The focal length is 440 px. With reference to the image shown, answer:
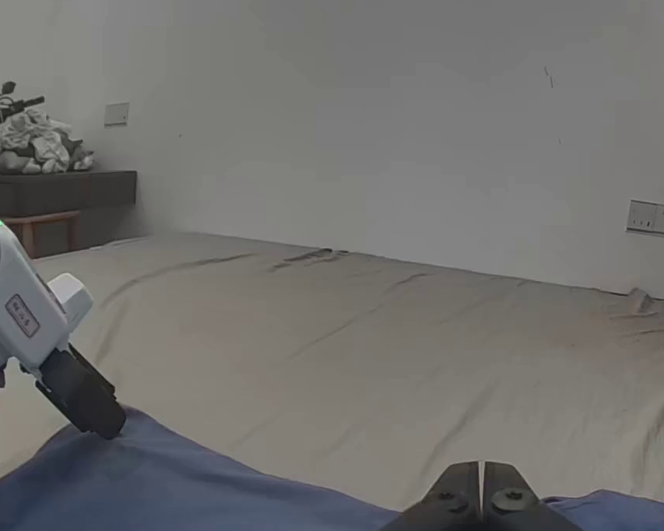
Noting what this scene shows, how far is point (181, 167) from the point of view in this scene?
174.2 cm

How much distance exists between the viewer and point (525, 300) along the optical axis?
3.394 ft

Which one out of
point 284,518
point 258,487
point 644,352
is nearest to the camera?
point 284,518

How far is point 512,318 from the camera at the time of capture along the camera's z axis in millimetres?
885

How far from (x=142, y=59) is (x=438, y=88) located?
1334mm

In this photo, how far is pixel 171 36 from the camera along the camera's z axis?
5.553 feet

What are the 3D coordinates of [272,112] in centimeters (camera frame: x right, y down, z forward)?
(-23.6, -53.2, 154.0)

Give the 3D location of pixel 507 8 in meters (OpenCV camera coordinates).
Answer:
(0.488, -0.821, 1.160)

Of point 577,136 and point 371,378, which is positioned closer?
point 371,378

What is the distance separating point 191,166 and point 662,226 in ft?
5.594

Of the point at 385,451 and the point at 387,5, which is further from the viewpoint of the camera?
the point at 387,5

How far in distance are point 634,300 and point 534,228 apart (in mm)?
379

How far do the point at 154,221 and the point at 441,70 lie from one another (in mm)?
1298

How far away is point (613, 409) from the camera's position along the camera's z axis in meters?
0.485

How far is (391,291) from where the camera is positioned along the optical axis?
3.480 ft

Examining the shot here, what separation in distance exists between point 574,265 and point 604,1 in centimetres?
86.9

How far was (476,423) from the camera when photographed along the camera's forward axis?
0.483 metres

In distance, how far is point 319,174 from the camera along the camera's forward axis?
1499 mm

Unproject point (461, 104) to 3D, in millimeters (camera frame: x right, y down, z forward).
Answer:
(375, -503, 1272)

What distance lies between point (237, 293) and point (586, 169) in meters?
1.036

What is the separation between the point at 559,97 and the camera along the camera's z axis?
3.752 feet

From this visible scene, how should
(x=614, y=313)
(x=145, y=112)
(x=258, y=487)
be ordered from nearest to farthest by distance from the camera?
(x=258, y=487), (x=614, y=313), (x=145, y=112)

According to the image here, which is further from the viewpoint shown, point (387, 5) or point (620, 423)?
point (387, 5)
